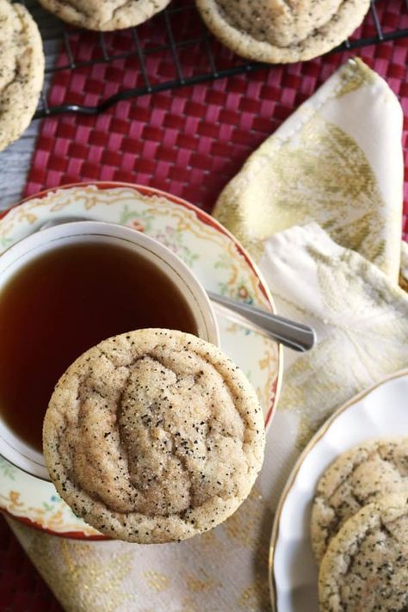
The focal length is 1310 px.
### How far away does the silver spoon sit from the point where this was shot, in metres? Round it. Return JSON.
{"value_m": 0.56}

### Need the silver spoon's length. Answer in metres. Round it. Return JSON.
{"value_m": 0.13}

